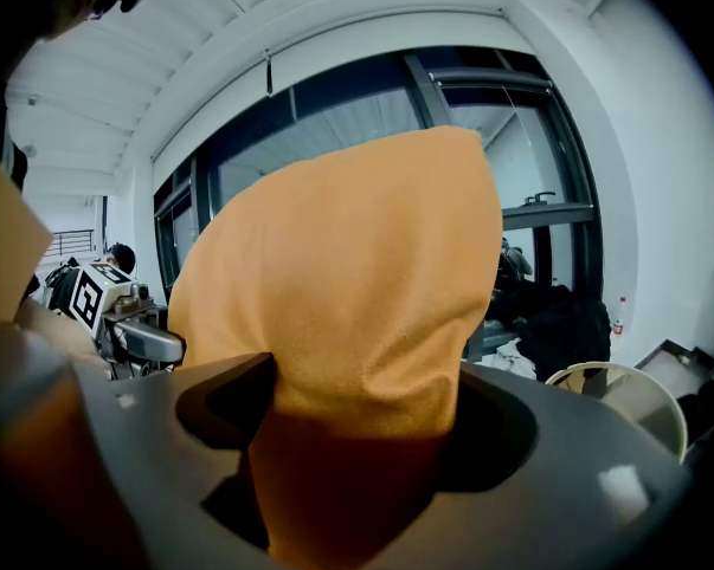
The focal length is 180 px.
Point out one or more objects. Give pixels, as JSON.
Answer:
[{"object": "pillow", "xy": [351, 286]}]

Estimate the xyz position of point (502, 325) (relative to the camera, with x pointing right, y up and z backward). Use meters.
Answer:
(0.888, -0.257, -0.922)

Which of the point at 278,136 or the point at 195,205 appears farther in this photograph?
the point at 278,136

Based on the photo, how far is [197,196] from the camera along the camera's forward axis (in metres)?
0.97

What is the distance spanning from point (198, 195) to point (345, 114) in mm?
2068

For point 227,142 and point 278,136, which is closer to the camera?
point 227,142

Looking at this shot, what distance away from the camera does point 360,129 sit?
85.45 inches

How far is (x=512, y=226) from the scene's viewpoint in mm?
665

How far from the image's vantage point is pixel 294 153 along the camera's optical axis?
2.43 m

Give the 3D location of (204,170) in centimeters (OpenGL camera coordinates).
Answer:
(-122.4, 91.1, -99.4)

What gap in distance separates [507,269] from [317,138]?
308.6 cm

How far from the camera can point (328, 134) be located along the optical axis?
84.47 inches

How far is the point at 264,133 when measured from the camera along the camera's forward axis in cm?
99.8

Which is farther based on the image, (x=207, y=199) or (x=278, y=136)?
(x=278, y=136)

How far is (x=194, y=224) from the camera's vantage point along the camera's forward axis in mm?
1006

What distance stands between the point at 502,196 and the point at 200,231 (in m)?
4.43

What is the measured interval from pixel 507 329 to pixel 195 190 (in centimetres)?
231.5

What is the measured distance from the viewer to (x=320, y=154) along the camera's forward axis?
266.2 cm
